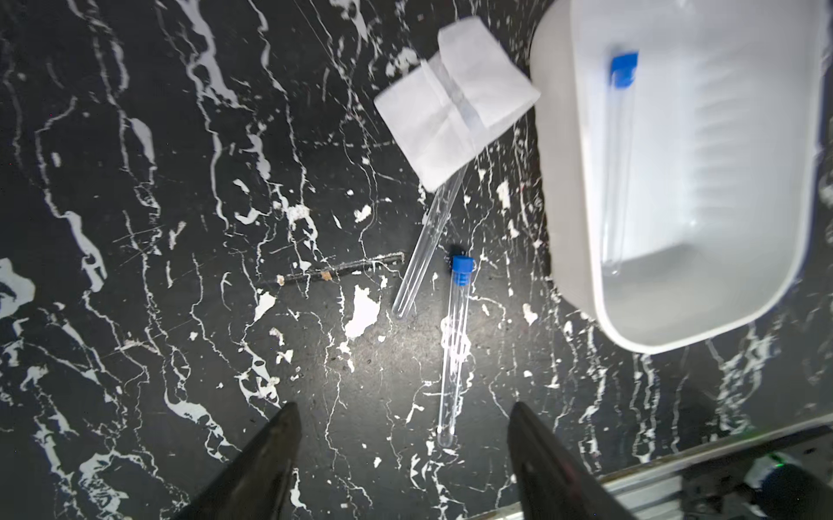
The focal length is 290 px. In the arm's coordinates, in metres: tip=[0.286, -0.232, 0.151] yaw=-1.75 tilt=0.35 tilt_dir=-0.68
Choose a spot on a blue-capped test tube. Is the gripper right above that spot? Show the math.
Blue-capped test tube: pixel (455, 340)
Where the gripper would land: (377, 292)
Gap right in the image ≈ 0.066 m
Gap up in the image ≈ -0.043 m
Image right, in the arm's axes = (cos(yaw), sin(yaw)) = (cos(-1.75), sin(-1.75)) = (-0.178, -0.984)
Image up, in the arm's axes = (-sin(yaw), cos(yaw)) = (0.984, -0.178)
Move = gap right × image right + gap up × image up = 0.066 × (-0.178, -0.984) + (-0.043) × (0.984, -0.178) = (-0.054, -0.057) m
New position = tip + move = (0.286, -0.232) + (-0.054, -0.057) = (0.232, -0.289) m
Length of the move = √((-0.054)² + (-0.057)²) = 0.079 m
Lined up (within 0.02 m)? 0.079 ≥ 0.02, so no
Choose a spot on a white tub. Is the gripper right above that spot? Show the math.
White tub: pixel (730, 71)
Where the gripper would land: (377, 292)
Gap right in the image ≈ 0.264 m
Gap up in the image ≈ 0.154 m
Image right, in the arm's axes = (cos(yaw), sin(yaw)) = (cos(-1.75), sin(-1.75)) = (-0.178, -0.984)
Image up, in the arm's axes = (-sin(yaw), cos(yaw)) = (0.984, -0.178)
Move = gap right × image right + gap up × image up = 0.264 × (-0.178, -0.984) + 0.154 × (0.984, -0.178) = (0.105, -0.287) m
New position = tip + move = (0.286, -0.232) + (0.105, -0.287) = (0.391, -0.519) m
Length of the move = √(0.105² + (-0.287)²) = 0.306 m
Lined up (within 0.02 m)? 0.306 ≥ 0.02, so no
